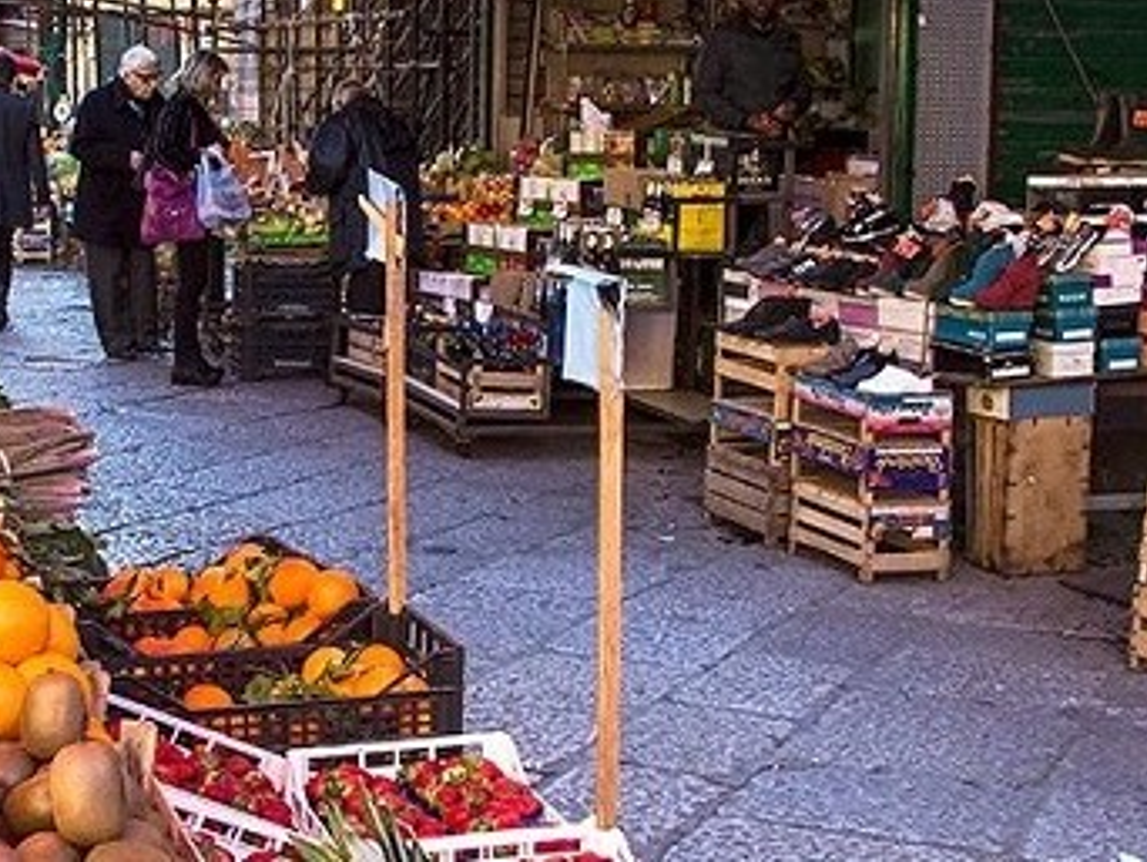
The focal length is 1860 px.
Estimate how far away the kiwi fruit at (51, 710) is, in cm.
259.0
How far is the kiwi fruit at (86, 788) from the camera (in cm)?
225.4
